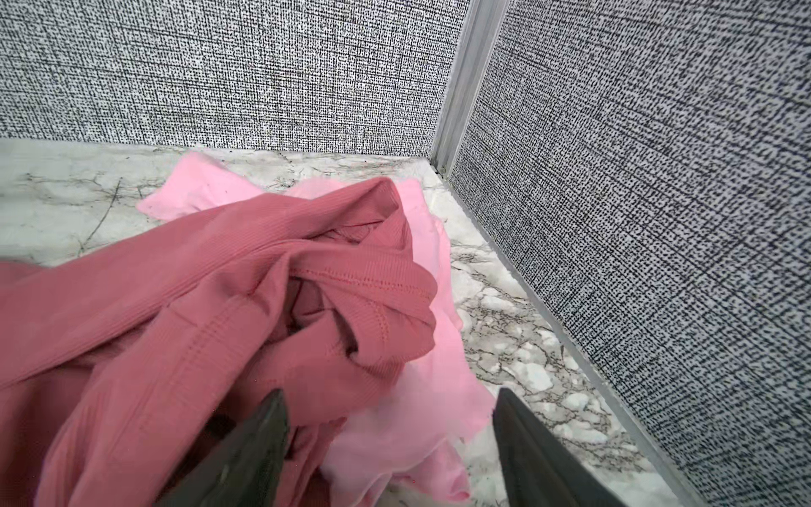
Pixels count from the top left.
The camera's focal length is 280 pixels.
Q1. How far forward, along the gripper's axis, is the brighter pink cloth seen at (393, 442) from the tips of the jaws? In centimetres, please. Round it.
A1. 2

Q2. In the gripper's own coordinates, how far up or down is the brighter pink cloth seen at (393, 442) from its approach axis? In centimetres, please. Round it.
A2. 5 down

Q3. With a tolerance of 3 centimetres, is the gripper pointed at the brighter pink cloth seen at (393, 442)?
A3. No.

